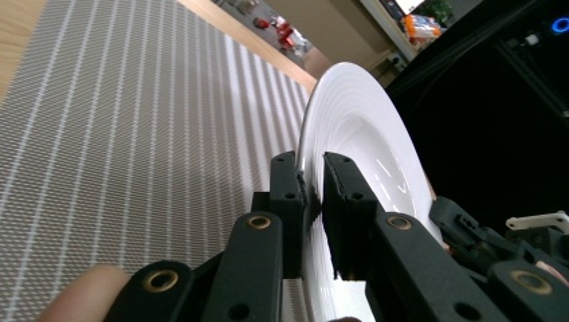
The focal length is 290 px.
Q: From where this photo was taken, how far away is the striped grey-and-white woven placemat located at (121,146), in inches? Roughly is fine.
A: Approximately 7 inches.
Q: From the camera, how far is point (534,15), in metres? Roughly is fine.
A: 1.21 metres, roughly.
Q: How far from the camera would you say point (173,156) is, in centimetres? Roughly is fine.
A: I'd say 21 centimetres.
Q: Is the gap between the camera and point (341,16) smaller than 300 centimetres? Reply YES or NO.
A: YES
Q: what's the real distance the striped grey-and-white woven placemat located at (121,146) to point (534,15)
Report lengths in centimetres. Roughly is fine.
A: 165 centimetres
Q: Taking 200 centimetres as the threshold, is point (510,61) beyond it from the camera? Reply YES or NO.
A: NO
